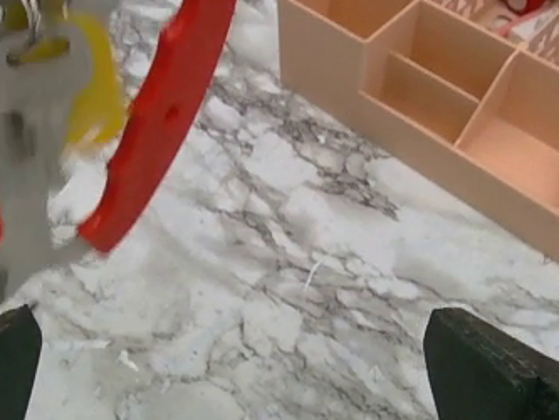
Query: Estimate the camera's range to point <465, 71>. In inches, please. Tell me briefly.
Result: Point <465, 71> lies at roughly 18.9 in from the camera.
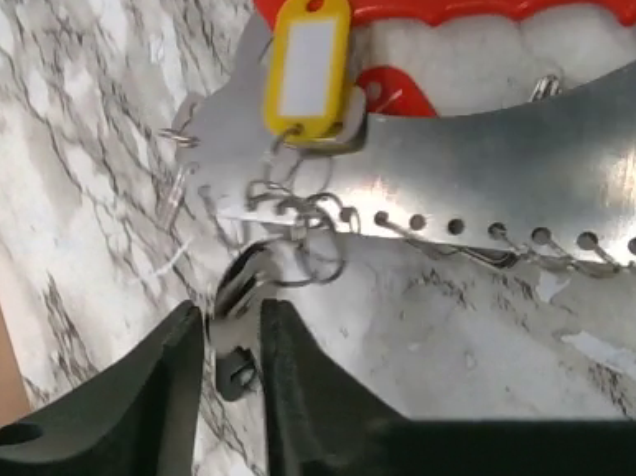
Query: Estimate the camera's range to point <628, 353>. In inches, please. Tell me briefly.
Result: Point <628, 353> lies at roughly 6.8 in from the camera.
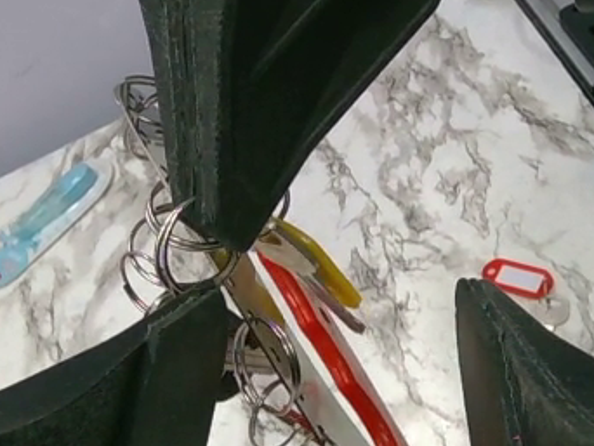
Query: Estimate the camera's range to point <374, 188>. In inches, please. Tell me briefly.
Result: Point <374, 188> lies at roughly 21.1 in from the camera.
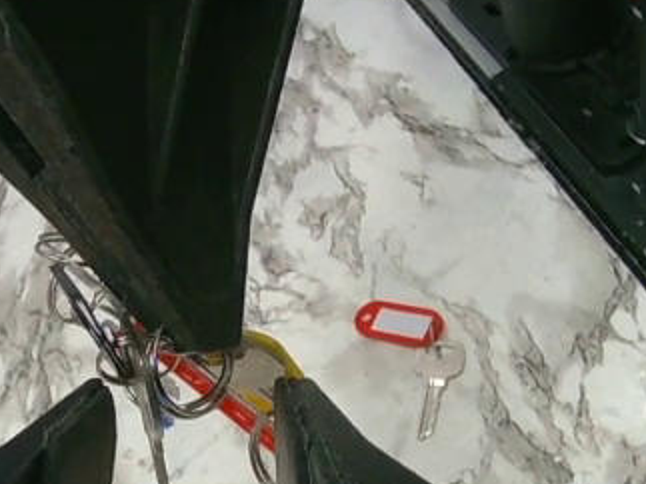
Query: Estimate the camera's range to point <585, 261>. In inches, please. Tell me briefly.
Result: Point <585, 261> lies at roughly 15.7 in from the camera.
